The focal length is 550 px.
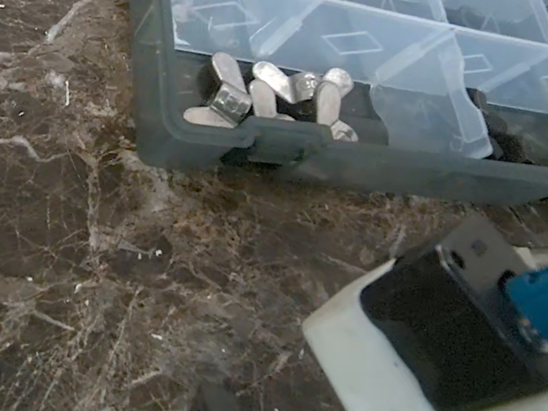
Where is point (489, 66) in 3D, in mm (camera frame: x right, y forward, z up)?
(109, 349, 73)

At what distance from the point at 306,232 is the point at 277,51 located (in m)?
0.086

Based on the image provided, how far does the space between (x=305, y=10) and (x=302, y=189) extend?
8.4cm

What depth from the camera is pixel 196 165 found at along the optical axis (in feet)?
0.826

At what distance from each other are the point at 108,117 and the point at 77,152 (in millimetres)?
24

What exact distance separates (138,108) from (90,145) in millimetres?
28

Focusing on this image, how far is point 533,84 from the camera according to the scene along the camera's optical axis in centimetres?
38.0

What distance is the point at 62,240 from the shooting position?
22.1 cm

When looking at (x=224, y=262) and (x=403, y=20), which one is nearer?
(x=224, y=262)

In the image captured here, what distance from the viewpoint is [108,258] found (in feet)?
0.756

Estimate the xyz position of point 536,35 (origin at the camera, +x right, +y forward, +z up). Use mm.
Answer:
(134, 357, 90)

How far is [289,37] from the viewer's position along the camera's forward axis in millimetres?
285

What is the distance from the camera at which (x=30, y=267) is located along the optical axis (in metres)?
0.210

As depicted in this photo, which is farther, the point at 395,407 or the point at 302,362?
the point at 302,362

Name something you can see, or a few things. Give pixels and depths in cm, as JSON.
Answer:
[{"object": "organiser box", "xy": [398, 175], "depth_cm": 29.4}]

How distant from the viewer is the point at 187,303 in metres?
0.246

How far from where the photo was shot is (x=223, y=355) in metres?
0.249

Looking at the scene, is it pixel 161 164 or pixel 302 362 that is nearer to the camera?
pixel 161 164
